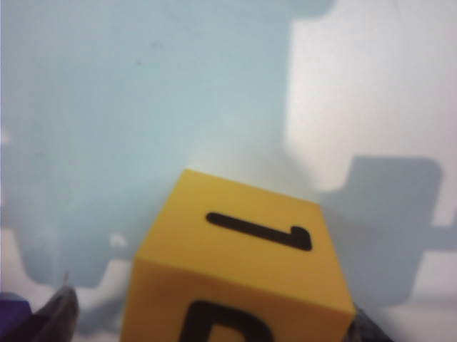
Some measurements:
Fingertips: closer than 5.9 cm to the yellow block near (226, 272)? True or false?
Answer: true
